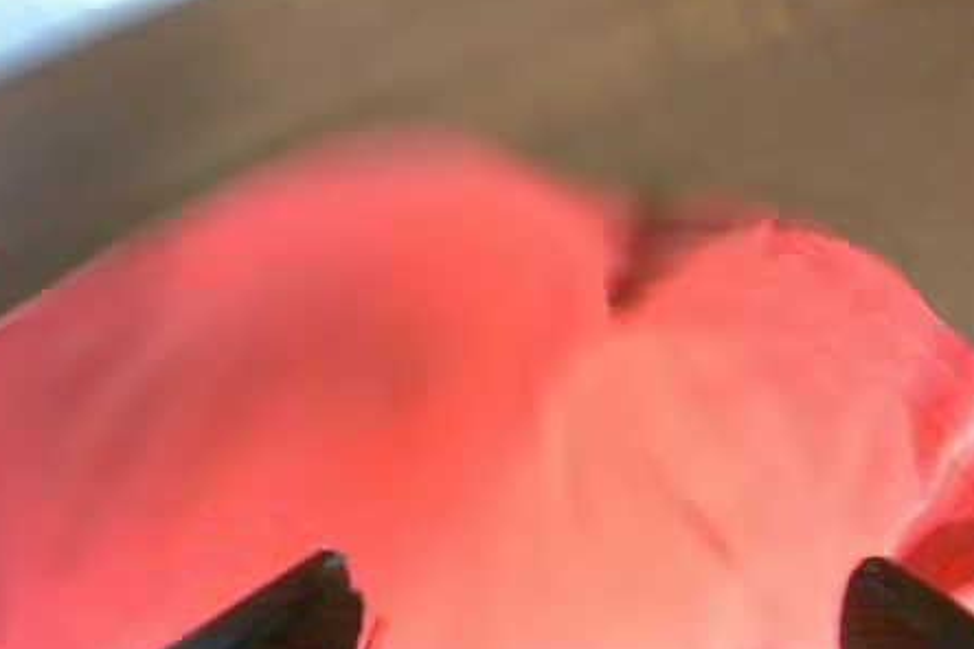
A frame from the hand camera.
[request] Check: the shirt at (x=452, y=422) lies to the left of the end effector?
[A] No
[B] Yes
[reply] B
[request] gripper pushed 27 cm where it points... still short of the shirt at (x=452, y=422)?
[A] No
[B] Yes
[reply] A
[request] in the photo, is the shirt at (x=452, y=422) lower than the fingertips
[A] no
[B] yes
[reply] A
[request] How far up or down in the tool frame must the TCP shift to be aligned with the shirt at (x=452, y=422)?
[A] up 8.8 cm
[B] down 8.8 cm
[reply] B
